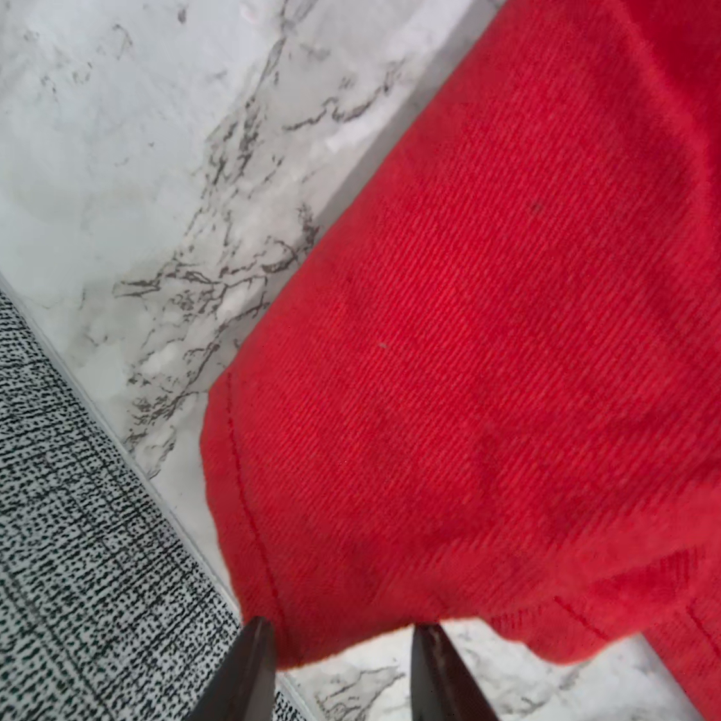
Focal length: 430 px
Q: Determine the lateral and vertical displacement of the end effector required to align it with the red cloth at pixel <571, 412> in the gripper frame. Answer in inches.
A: 2.0 in right, 1.6 in up
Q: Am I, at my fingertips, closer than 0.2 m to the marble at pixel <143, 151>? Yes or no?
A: yes
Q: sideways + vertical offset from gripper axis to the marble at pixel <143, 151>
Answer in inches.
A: 2.4 in left, 3.6 in up
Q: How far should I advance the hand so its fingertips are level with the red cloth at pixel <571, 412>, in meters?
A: 0.020 m
